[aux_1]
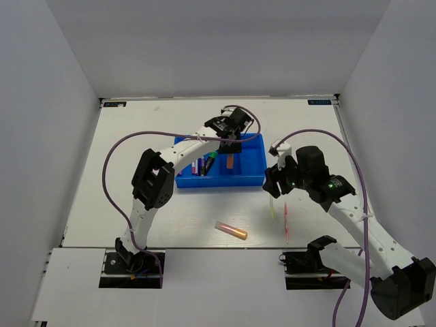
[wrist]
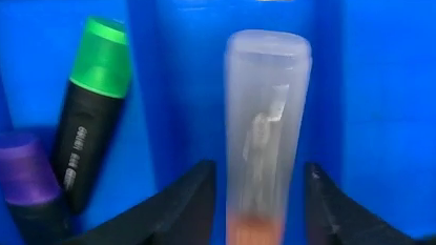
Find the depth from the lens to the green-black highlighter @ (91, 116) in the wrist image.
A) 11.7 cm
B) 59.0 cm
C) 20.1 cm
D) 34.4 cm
C
